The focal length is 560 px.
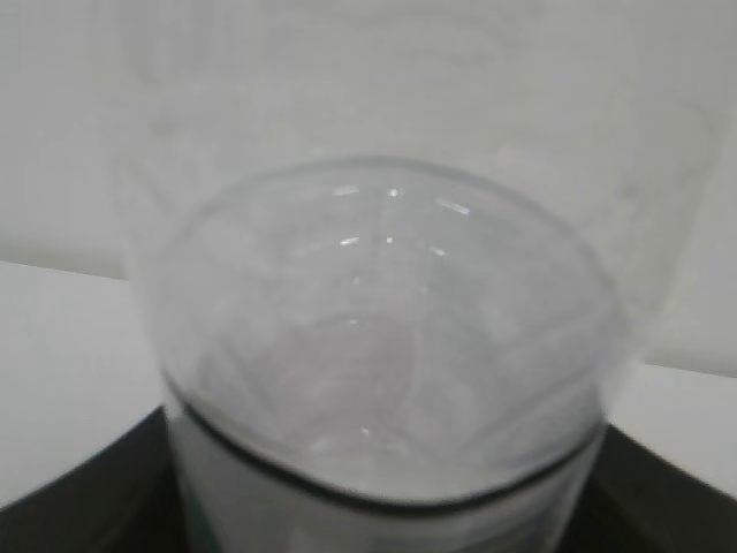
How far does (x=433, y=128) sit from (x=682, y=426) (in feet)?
0.69

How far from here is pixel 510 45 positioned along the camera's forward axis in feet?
0.95

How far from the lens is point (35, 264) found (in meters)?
0.40

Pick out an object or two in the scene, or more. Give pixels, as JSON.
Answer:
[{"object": "bottle", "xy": [387, 345]}]

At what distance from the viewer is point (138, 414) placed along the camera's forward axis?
0.923ft

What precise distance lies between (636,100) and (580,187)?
0.05 metres

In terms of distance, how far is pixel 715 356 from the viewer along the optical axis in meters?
0.36

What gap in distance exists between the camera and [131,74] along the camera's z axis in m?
0.32

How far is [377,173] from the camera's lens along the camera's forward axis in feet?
1.12

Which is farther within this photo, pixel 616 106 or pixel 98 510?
pixel 616 106

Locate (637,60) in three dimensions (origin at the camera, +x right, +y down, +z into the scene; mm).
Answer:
(133, -97, 284)

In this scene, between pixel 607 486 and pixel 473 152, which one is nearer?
pixel 607 486

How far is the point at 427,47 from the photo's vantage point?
0.30m

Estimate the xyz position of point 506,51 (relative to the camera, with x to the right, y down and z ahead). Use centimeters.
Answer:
(6.9, -10.5, 29.2)

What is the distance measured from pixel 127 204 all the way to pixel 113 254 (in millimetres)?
49

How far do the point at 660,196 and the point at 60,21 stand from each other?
344 mm

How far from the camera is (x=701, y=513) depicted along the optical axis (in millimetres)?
67
